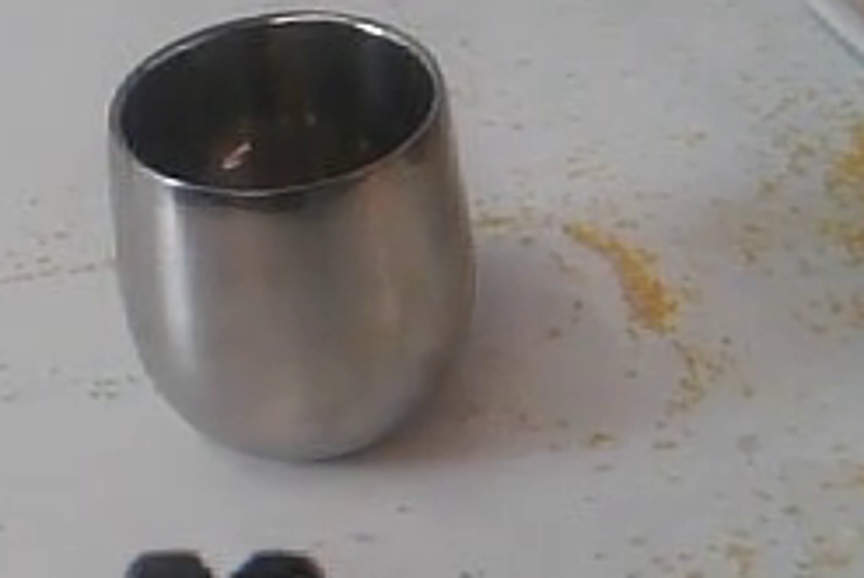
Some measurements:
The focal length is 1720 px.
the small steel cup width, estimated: 6.8 cm
